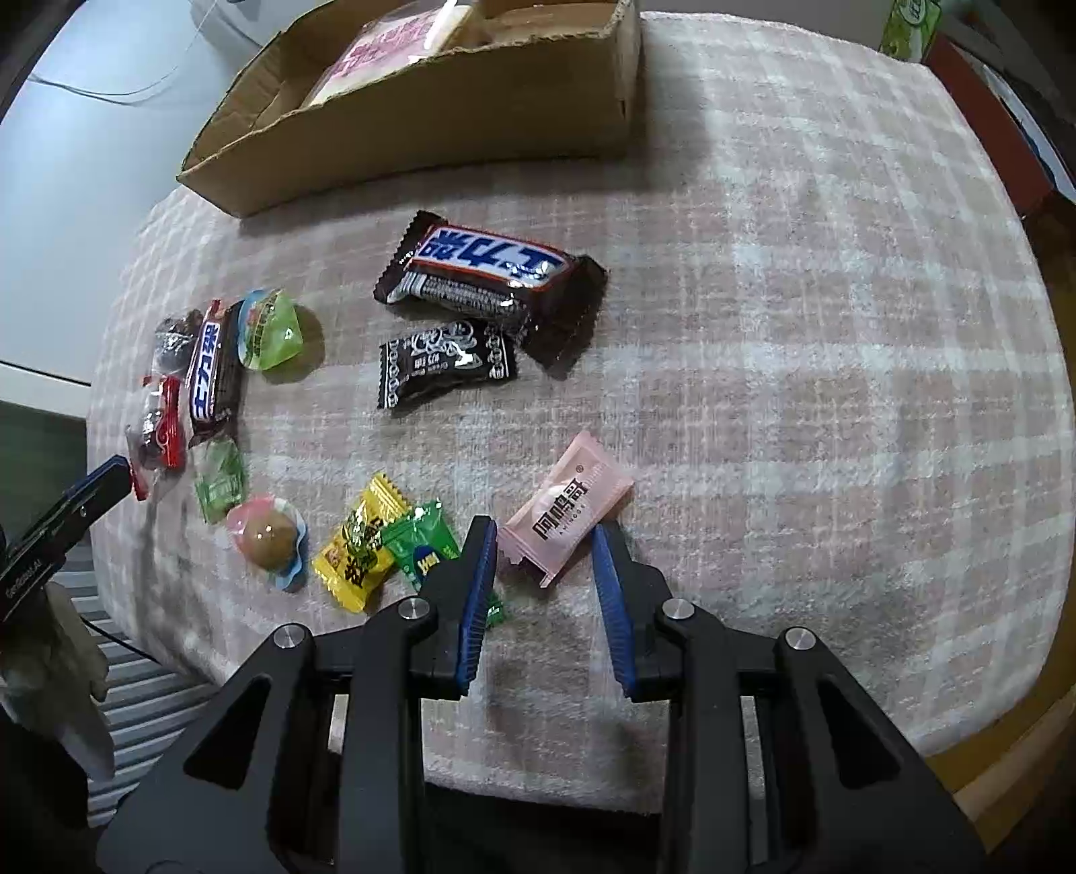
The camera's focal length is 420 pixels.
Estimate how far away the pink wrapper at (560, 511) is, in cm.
12.9
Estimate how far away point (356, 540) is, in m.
0.13
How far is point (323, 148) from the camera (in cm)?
13.6
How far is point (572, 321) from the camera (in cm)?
12.8
